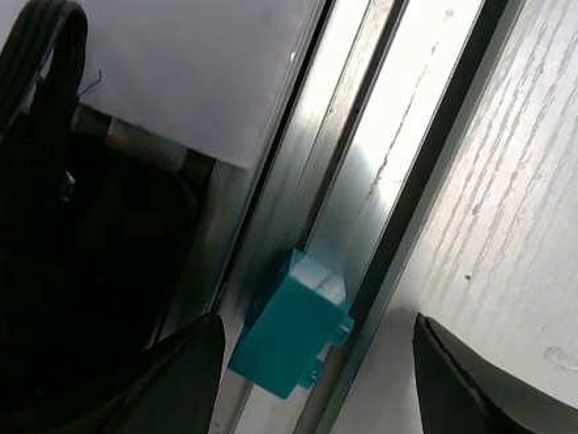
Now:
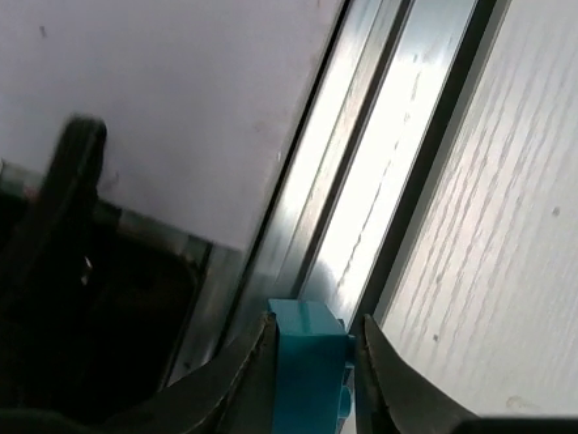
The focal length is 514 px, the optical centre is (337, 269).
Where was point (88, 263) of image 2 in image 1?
[70, 177]
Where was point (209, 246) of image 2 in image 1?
[212, 162]
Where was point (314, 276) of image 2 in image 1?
[331, 202]
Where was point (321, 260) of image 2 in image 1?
[339, 184]
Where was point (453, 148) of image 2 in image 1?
[503, 50]
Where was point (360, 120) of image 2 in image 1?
[392, 17]
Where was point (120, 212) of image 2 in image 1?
[109, 121]
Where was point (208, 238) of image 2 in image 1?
[209, 154]
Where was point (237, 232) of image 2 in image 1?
[242, 147]
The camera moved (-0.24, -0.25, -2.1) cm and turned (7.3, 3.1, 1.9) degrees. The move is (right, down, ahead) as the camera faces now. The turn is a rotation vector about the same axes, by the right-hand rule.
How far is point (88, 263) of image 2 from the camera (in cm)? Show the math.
Same point in image 1: (70, 177)
Lens distortion: small
Corrected for the turn = (70, 177) rotated by (-7.3, -3.1, -1.9) degrees = (36, 251)
Parallax in x = 36 − 88 = -52 px
Pixels from centre = 36 − 337 = -301 px
Depth = (focal length × move right − pixels from centre × move ahead) ÷ parallax = (514 × (-0.24) − (-301) × (-2.1)) ÷ (-52) = (-123.36 − 632.1) ÷ (-52) = -755.46 ÷ (-52) = 14.5 cm
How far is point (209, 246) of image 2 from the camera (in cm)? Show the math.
Same point in image 1: (212, 162)
Lens distortion: small
Corrected for the turn = (212, 162) rotated by (-7.3, -3.1, -1.9) degrees = (182, 232)
Parallax in x = 182 − 209 = -27 px
Pixels from centre = 182 − 337 = -155 px
Depth = (focal length × move right − pixels from centre × move ahead) ÷ parallax = (514 × (-0.24) − (-155) × (-2.1)) ÷ (-27) = (-123.36 − 325.5) ÷ (-27) = -448.86 ÷ (-27) = 16.6 cm
